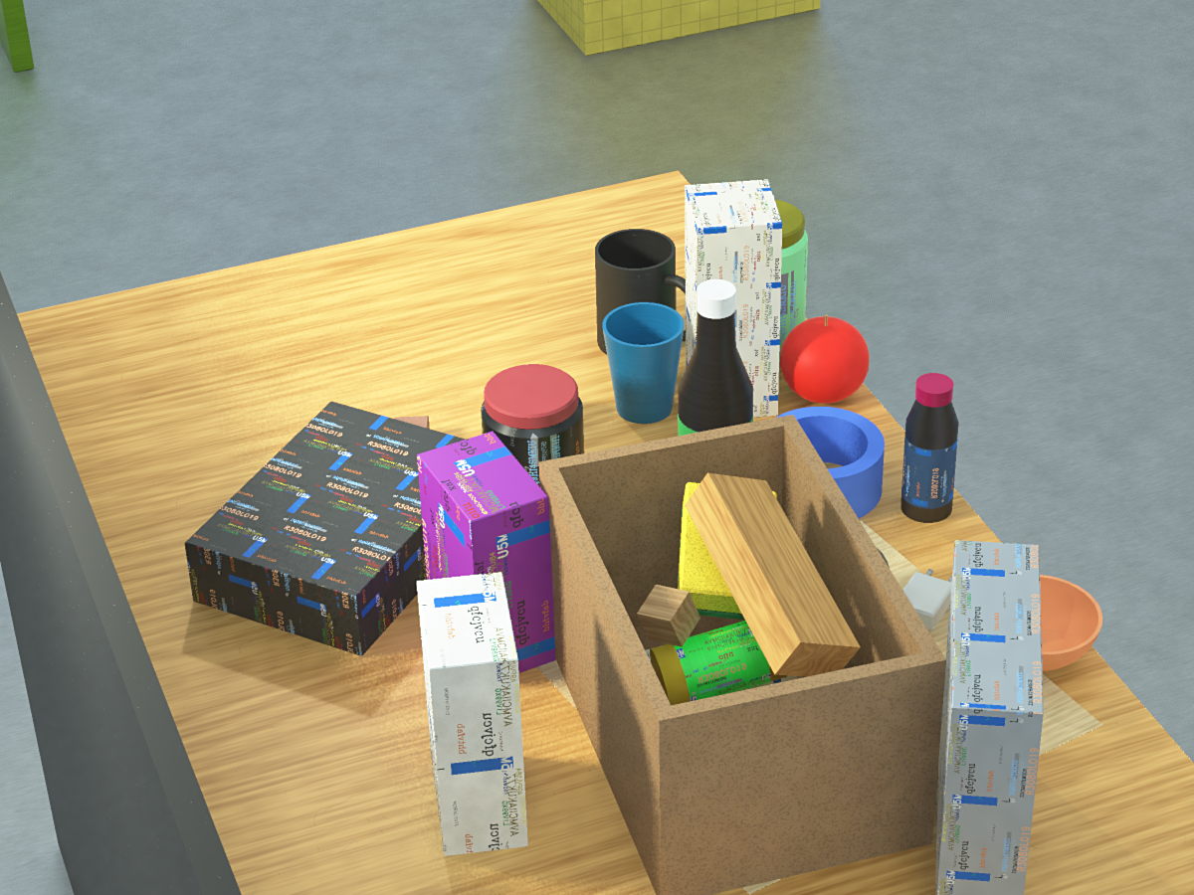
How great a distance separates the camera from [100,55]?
4310 millimetres

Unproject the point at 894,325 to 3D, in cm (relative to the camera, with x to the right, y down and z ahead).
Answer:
(42.2, -17.3, 356.1)

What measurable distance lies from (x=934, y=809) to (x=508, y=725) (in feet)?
1.00

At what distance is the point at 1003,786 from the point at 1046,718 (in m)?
0.26

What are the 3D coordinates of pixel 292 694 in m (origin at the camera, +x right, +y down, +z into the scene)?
(-0.232, 0.188, 1.912)

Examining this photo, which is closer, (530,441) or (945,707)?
(945,707)

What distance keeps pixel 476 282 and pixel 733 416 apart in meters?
0.49

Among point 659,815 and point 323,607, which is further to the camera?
point 323,607

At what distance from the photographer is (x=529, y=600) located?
1.89 m

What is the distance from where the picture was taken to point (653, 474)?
1.88 metres

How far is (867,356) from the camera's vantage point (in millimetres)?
2188

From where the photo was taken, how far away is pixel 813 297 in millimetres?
3625

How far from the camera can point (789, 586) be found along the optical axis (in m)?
1.73

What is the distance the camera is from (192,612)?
199.5cm

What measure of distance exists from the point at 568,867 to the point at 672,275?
657 mm

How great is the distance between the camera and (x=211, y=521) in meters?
1.99

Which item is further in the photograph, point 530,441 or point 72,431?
point 72,431

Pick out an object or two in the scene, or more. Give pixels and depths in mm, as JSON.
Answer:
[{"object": "box", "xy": [474, 713], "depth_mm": 1694}, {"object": "block", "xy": [771, 576], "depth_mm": 1725}]
